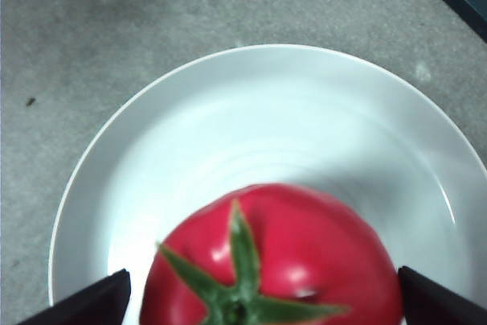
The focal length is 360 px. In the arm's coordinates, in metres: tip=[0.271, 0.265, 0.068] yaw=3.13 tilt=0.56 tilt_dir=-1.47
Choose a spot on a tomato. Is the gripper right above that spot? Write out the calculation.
Tomato: at (272, 290)
Where the gripper would land: (266, 279)
Error right in the image ~ 0.003 m
Error up in the image ~ 0.000 m
Image right, in the arm's axes = (cos(yaw), sin(yaw)) = (cos(3.13), sin(3.13)) = (-1.000, 0.012)
Image up, in the arm's axes = (-sin(yaw), cos(yaw)) = (-0.012, -1.000)
Move = error right * image right + error up * image up = 0.003 * (-1.000, 0.012) + 0.000 * (-0.012, -1.000) = (-0.003, 0.000) m
Target = tip + move = (0.271, 0.265) + (-0.003, 0.000) = (0.268, 0.265) m
Length of the move = sqrt((-0.003)**2 + 0.000**2) = 0.003 m
Lined up (within 0.02 m)? 0.003 < 0.02, so yes
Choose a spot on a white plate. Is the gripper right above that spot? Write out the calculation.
White plate: at (318, 118)
Where the gripper would land: (266, 279)
Error right in the image ~ 0.022 m
Error up in the image ~ 0.072 m
Image right, in the arm's axes = (cos(yaw), sin(yaw)) = (cos(3.13), sin(3.13)) = (-1.000, 0.012)
Image up, in the arm's axes = (-sin(yaw), cos(yaw)) = (-0.012, -1.000)
Move = error right * image right + error up * image up = 0.022 * (-1.000, 0.012) + 0.072 * (-0.012, -1.000) = (-0.023, -0.072) m
Target = tip + move = (0.271, 0.265) + (-0.023, -0.072) = (0.248, 0.193) m
Length of the move = sqrt((-0.023)**2 + (-0.072)**2) = 0.076 m
Lined up (within 0.02 m)? 0.076 >= 0.02, so no
